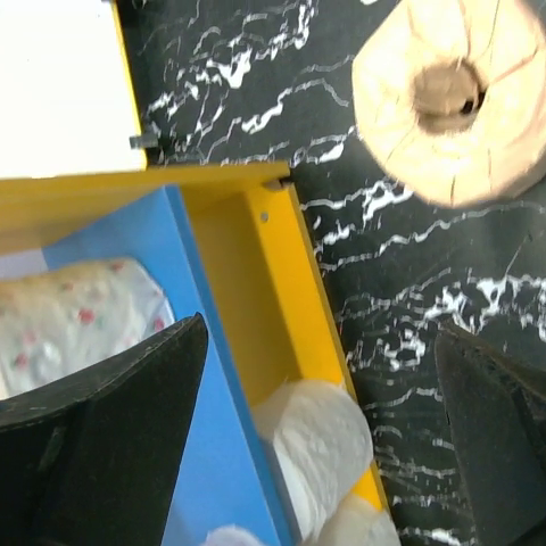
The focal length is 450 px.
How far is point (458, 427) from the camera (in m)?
0.129
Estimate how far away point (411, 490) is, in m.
0.425
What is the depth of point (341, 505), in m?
0.428
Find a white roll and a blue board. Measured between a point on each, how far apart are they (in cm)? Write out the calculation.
White roll: at (311, 421), depth ≈ 37.7 cm
Blue board: at (224, 488), depth ≈ 34.3 cm
Difference in the image plane ≈ 7.8 cm
Depth difference = 37.7 - 34.3 = 3.4 cm
Straight-line distance = sqrt(difference in the image plane^2 + depth difference^2) = sqrt(7.8^2 + 3.4^2) = 8.5 cm
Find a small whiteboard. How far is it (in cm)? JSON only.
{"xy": [50, 90], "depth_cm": 46.6}
